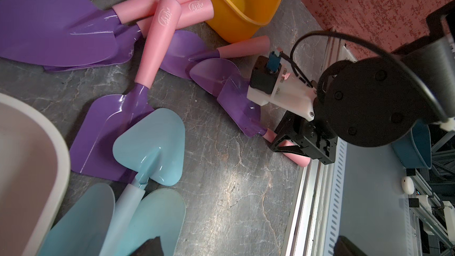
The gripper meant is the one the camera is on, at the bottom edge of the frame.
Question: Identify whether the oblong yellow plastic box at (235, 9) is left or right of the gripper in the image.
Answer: left

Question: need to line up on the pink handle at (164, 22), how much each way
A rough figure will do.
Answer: 93 mm to the left, 113 mm up

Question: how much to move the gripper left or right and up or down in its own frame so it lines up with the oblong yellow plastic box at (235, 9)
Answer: 16 mm to the left, 135 mm up

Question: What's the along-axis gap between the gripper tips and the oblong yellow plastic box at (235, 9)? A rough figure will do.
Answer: ~246 mm

